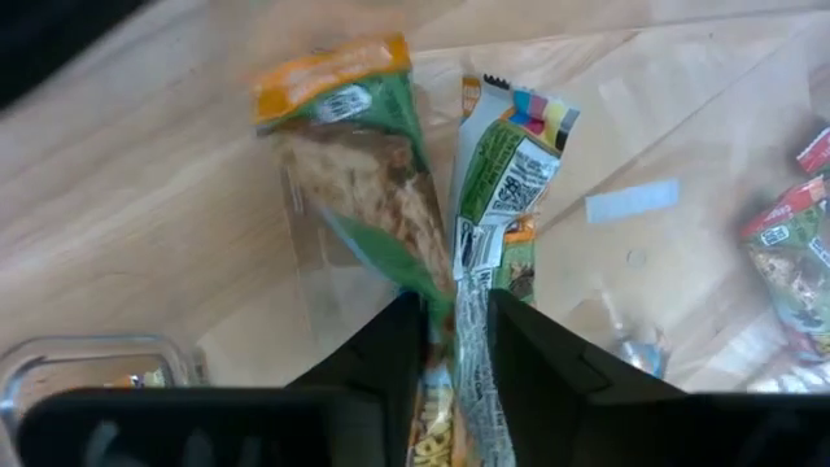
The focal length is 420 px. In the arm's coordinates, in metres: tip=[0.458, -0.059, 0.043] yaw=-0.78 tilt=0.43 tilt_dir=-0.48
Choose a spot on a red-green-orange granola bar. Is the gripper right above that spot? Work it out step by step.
Red-green-orange granola bar: at (499, 214)
Where the gripper would land: (457, 310)
Offset right in the image ≈ 0.009 m
Offset up in the image ≈ 0.025 m
Image right, in the arm's axes = (cos(yaw), sin(yaw)) = (cos(-0.78), sin(-0.78)) = (0.711, -0.703)
Image up, in the arm's axes = (-sin(yaw), cos(yaw)) = (0.703, 0.711)
Move = offset right * image right + offset up * image up = 0.009 * (0.711, -0.703) + 0.025 * (0.703, 0.711) = (0.024, 0.011) m
Target = tip + move = (0.458, -0.059) + (0.024, 0.011) = (0.482, -0.048) m
Distance to move = sqrt(0.024^2 + 0.011^2) = 0.026 m
Lined up (within 0.02 m)? 0.026 >= 0.02, so no
